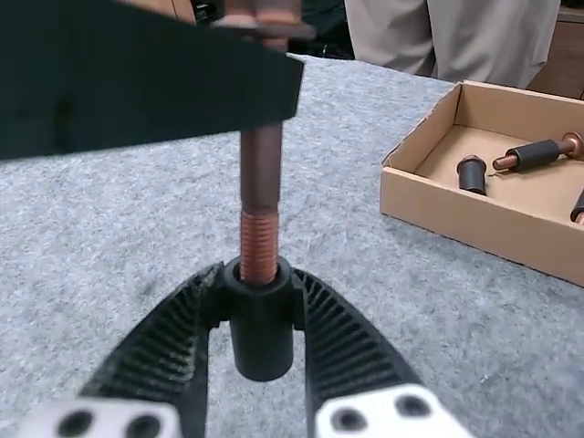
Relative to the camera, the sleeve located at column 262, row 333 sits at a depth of 12.3 centimetres.
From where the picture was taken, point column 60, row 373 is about 24.3 centimetres away.
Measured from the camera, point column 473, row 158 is 31.3 centimetres away.
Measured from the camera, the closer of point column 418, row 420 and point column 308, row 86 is point column 418, row 420.
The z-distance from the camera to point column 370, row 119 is 40.8 centimetres.
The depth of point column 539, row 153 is 31.4 centimetres.
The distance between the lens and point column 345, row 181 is 34.0 centimetres.
